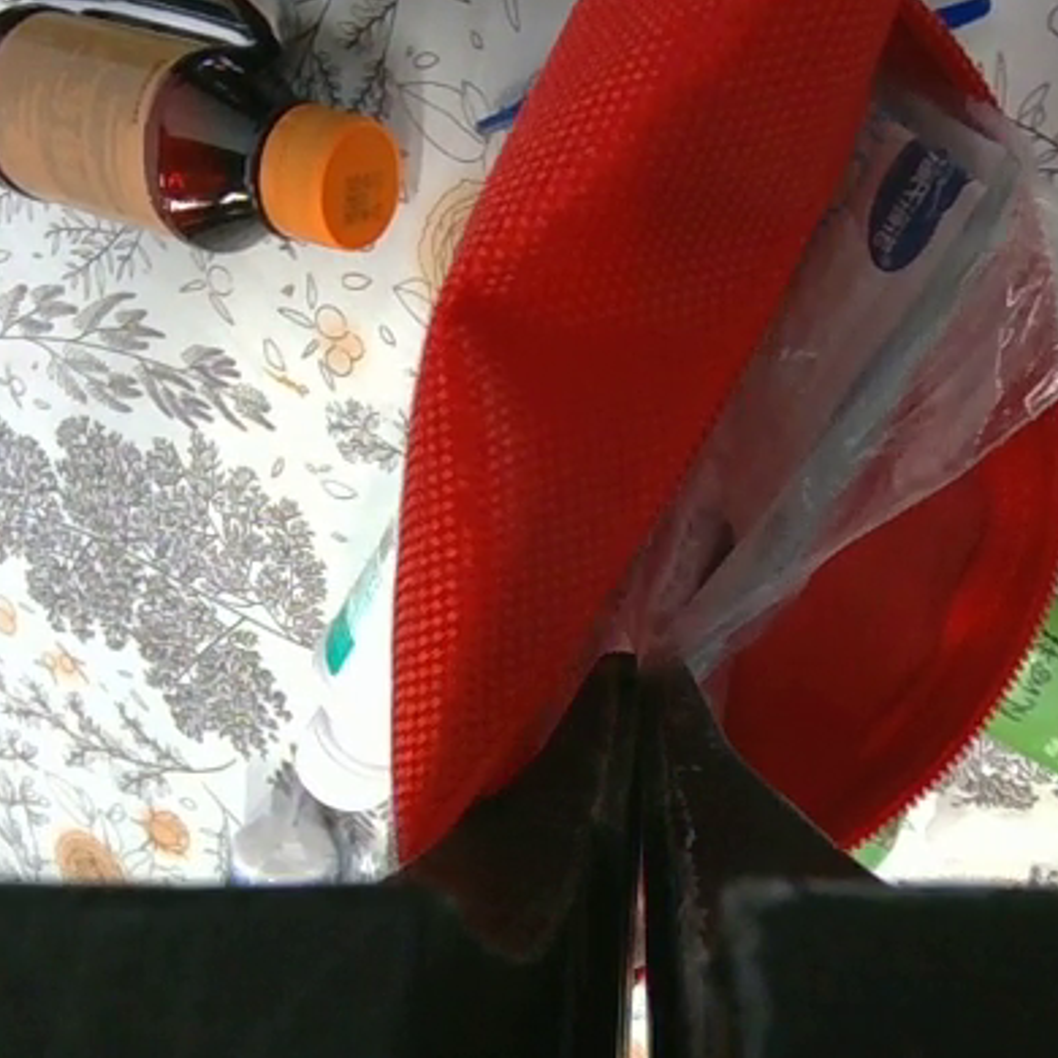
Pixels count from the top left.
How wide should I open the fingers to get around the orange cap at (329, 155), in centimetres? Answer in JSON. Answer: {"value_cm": 2.9}
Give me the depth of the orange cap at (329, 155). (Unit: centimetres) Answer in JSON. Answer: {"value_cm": 24.1}
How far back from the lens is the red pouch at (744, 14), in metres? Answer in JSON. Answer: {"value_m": 0.096}
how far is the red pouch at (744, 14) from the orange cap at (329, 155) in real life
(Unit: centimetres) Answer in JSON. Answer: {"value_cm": 16.6}
